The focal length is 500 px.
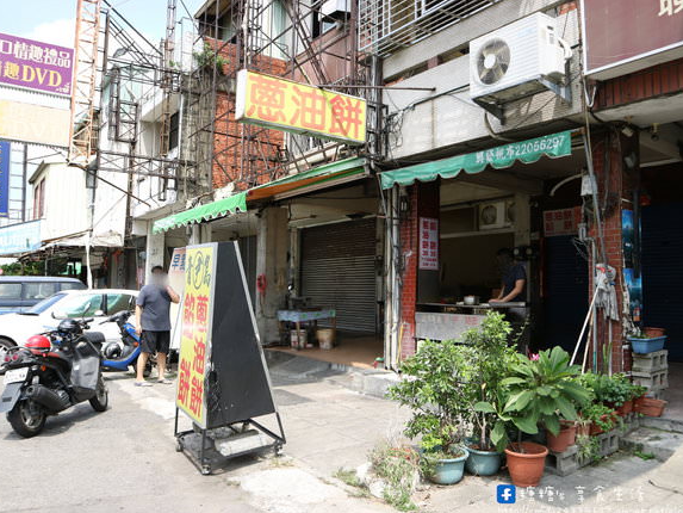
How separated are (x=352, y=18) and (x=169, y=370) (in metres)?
7.38

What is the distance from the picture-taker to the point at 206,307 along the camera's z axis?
4.66 metres

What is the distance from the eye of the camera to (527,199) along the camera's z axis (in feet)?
32.4

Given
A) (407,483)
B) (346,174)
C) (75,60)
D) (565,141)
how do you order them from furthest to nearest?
(75,60) > (346,174) > (565,141) > (407,483)

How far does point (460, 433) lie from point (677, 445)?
215cm

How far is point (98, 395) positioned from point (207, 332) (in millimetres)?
2962

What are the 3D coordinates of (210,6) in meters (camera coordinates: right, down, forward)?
(-4.20, -7.99, 16.09)

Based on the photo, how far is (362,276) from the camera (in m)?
13.7

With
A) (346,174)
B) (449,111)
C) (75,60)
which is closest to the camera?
(449,111)

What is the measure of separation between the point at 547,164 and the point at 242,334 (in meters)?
6.29

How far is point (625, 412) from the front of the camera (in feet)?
16.7

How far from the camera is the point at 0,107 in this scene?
43.3 feet

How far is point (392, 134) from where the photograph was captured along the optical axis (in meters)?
8.17

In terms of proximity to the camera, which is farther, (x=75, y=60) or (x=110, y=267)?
(x=110, y=267)

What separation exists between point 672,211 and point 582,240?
335 cm

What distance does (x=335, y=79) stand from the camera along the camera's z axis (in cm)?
1130

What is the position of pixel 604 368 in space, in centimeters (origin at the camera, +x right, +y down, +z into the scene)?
(296, 125, 564)

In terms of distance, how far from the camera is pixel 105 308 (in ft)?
32.5

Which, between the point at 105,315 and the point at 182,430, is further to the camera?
the point at 105,315

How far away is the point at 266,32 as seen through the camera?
1436cm

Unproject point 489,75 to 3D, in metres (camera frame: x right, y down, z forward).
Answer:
(1.75, -2.14, 5.96)

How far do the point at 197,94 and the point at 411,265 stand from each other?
10294 millimetres

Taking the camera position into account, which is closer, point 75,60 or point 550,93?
point 550,93
